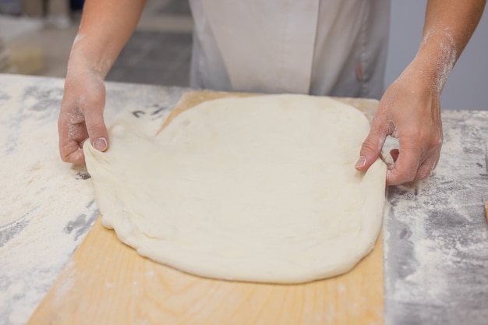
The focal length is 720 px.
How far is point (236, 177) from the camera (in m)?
1.029
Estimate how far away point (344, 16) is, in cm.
125.2
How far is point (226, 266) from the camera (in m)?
0.885
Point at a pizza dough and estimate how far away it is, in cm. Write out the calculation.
Pixel: (245, 190)
Opposite edges: (95, 185), (383, 192)
Apparent span = sqrt((383 - 95)**2 + (192 - 185)**2) = 288 px
True span ~ 40.0 cm
Distance = focal length * true span / apparent span = 720 * 40.0 / 288 = 100.0 cm
